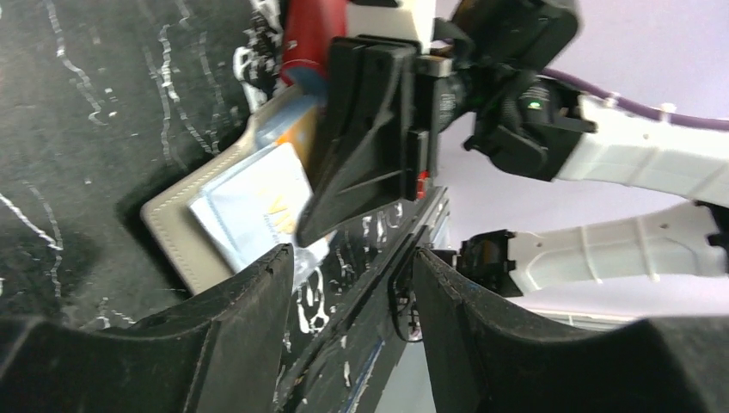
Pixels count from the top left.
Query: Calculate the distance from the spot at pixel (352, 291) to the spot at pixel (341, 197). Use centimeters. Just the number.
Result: 16
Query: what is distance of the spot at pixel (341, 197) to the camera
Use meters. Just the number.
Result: 0.23
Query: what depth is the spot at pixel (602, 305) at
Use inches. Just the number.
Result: 29
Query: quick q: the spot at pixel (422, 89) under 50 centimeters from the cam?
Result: yes
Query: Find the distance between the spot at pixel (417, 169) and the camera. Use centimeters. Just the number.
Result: 24
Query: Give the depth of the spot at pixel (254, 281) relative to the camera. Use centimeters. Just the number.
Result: 10
